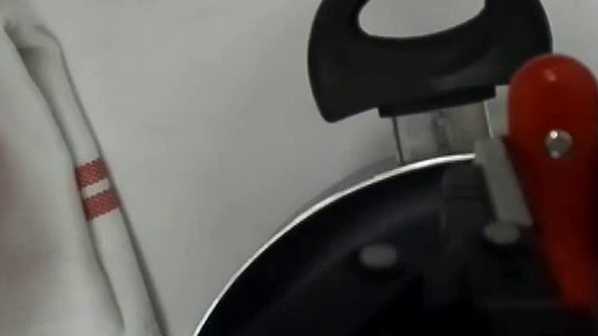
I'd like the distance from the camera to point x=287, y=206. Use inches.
15.8 inches
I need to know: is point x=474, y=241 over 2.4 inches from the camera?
Yes
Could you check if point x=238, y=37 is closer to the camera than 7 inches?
No
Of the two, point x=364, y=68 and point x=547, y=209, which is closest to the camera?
Point x=547, y=209
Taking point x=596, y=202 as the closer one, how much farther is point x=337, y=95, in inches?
5.3 inches
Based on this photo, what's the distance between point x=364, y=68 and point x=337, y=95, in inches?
0.5 inches
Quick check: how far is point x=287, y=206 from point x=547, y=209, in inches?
9.8 inches
